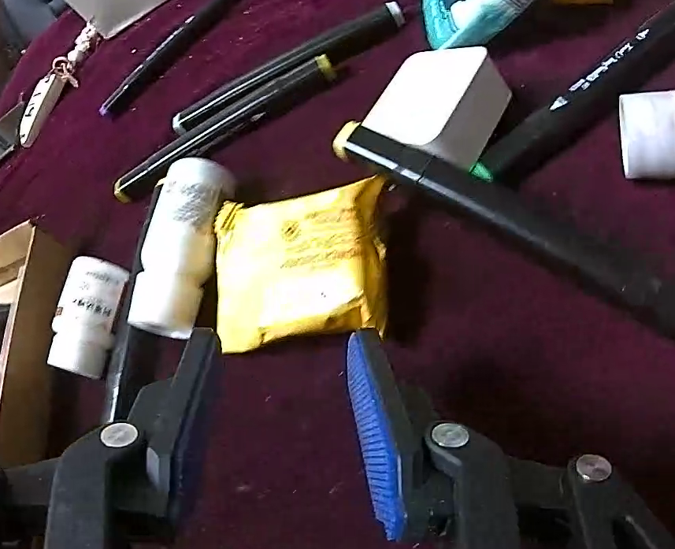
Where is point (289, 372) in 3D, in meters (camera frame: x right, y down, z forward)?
(-0.019, 0.040, 0.196)

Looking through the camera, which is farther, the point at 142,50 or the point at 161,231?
the point at 142,50

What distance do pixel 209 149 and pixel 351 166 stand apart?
9.8 centimetres

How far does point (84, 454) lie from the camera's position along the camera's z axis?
0.222 ft

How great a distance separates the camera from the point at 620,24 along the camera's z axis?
188mm

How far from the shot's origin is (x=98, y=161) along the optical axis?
33.4cm

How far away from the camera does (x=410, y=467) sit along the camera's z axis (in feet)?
0.26

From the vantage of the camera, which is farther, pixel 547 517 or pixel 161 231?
pixel 161 231

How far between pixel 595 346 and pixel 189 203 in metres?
0.18

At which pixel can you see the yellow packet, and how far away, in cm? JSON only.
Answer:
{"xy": [302, 261], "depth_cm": 18.6}

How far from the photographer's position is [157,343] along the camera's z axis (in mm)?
227

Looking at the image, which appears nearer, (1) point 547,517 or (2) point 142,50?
(1) point 547,517

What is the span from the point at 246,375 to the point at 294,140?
0.12 metres

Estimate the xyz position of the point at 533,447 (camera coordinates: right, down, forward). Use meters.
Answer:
(0.066, 0.058, 0.145)

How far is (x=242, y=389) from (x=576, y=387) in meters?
0.13

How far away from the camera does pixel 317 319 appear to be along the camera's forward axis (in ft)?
0.58

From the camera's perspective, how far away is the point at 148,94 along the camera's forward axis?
344 millimetres

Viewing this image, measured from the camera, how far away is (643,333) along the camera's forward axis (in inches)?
5.59
